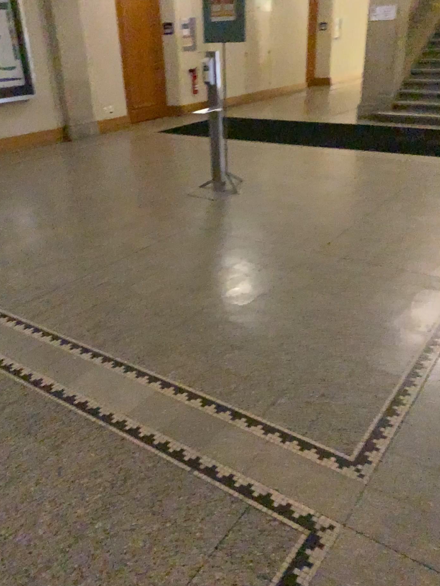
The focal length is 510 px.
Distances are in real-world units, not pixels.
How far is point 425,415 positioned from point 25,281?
2672 millimetres

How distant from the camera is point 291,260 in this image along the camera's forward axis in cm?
368

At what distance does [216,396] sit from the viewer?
91.2 inches

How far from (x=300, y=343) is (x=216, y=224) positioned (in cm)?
199

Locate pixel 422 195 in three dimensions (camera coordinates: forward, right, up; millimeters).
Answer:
(4912, 1972, 949)

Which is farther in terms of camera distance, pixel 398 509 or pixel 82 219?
pixel 82 219

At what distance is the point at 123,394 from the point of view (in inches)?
92.6

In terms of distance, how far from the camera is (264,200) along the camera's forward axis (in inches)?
195

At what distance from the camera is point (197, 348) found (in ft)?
8.79

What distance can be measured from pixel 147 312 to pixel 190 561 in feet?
5.41

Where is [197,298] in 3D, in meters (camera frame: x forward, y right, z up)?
(3.19, -0.14, -0.03)

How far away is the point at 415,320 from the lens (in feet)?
9.33

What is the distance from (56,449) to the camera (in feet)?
6.70

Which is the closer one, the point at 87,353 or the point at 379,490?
the point at 379,490

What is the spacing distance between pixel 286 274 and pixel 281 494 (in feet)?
6.13

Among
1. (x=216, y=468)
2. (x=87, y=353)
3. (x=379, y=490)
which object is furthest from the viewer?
(x=87, y=353)

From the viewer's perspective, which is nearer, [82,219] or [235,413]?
[235,413]

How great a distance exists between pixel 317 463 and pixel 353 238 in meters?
2.44

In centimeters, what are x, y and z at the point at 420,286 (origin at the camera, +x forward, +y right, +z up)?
(322, 127, 4)

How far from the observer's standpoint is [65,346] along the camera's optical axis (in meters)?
2.74

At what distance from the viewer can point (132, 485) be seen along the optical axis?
1.87 metres

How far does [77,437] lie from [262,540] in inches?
34.3

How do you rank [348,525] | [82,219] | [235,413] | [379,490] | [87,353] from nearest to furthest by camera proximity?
[348,525] < [379,490] < [235,413] < [87,353] < [82,219]
